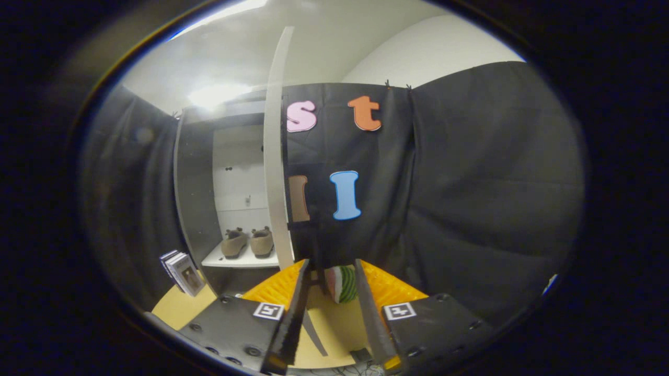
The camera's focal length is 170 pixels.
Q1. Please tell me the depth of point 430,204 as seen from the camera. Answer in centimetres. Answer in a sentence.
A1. From where the picture was taken, point 430,204 is about 74.1 cm away.

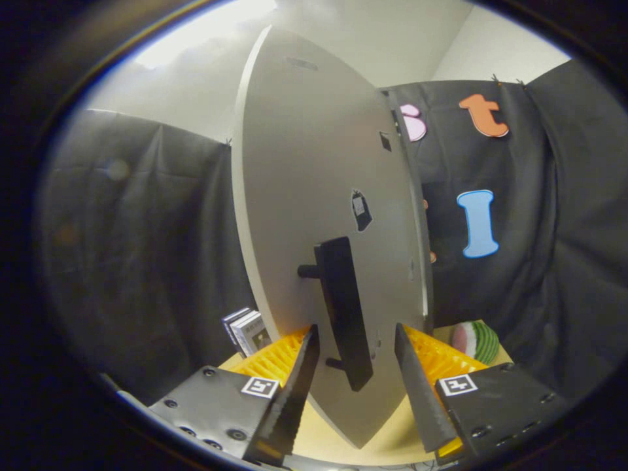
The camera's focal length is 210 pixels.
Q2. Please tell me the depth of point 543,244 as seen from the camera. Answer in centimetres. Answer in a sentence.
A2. From where the picture was taken, point 543,244 is about 45.5 cm away.

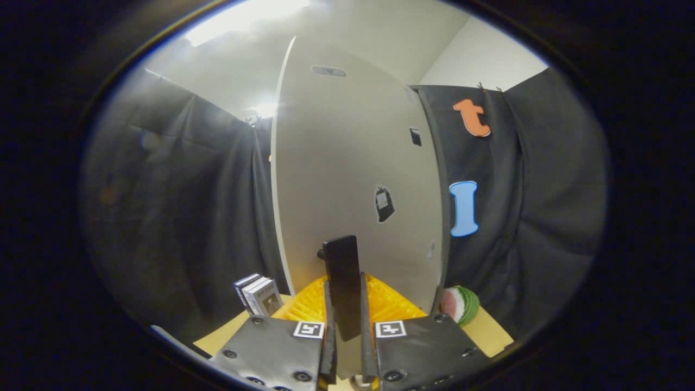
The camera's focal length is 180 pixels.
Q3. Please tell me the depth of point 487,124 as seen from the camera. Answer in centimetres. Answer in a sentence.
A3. From where the picture was taken, point 487,124 is about 59.9 cm away.

